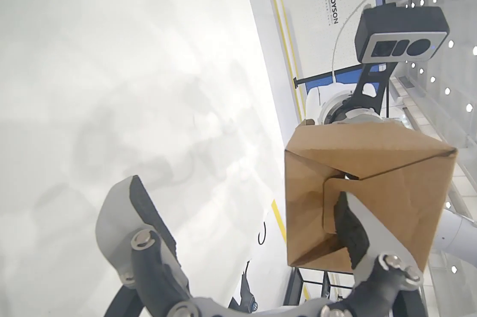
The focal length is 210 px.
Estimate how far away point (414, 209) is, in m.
0.11
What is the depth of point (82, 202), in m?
0.17
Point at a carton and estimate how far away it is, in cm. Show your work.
Pixel: (386, 192)
Edge pixels: (285, 196), (446, 196)
Span in the image = 446 - 285 = 161 px
Actual span: about 8.7 cm
Distance = focal length * actual span / span in the image = 210 * 8.7 / 161 = 11.3 cm
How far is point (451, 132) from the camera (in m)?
4.92
